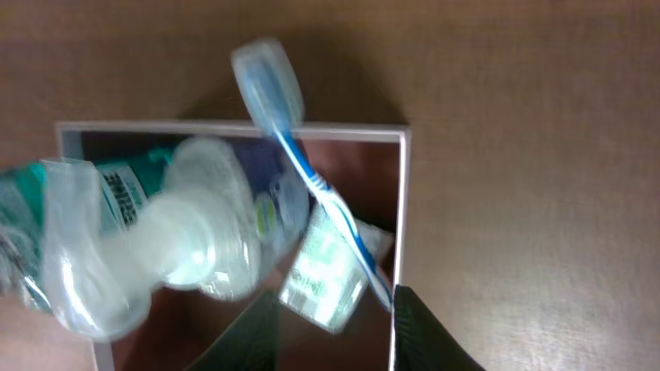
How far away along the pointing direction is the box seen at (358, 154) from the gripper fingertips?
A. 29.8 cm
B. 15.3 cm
B.
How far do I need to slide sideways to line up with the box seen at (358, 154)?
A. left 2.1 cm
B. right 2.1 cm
B.
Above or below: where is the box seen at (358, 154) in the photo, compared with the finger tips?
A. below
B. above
B.
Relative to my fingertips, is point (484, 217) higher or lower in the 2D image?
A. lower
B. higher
B.
